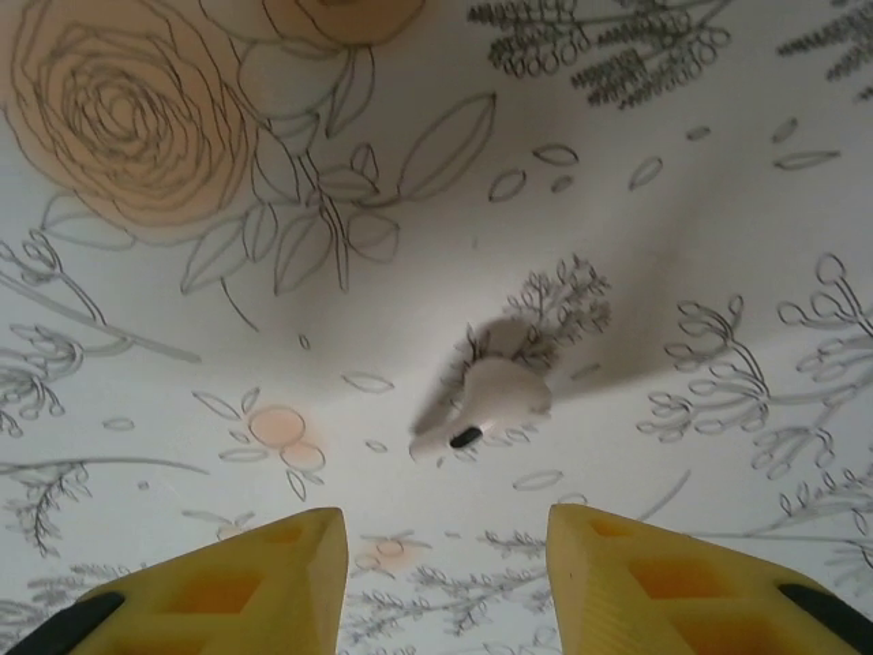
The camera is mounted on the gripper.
- How far away along the pointing direction is the loose earbud at x=498, y=396 from the gripper fingertips?
- 1.0 centimetres.
- Aligning with the loose earbud at x=498, y=396. Lateral correction? Vertical correction?
- 0.9 centimetres to the right, 2.1 centimetres up.
